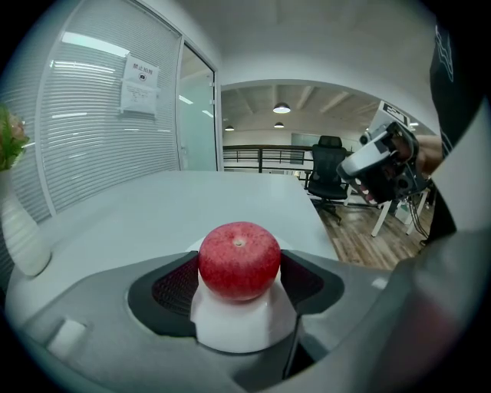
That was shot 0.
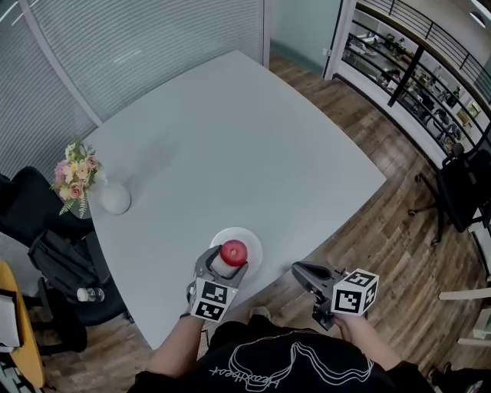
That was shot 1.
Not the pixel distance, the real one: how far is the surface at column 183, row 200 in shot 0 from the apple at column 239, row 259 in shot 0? That's roughly 0.31 m.
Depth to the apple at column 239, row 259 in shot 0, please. That's 0.06 m.
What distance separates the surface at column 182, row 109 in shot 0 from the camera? Estimated at 1.02 m.
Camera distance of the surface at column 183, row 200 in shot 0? Roughly 0.31 m from the viewpoint.
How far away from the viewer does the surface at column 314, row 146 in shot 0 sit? The depth is 1.51 m.
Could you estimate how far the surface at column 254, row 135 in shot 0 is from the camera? Somewhere near 4.48 m.
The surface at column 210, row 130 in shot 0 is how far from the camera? I'd say 1.69 m.
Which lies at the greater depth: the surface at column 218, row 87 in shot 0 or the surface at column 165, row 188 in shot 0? My answer is the surface at column 218, row 87 in shot 0.
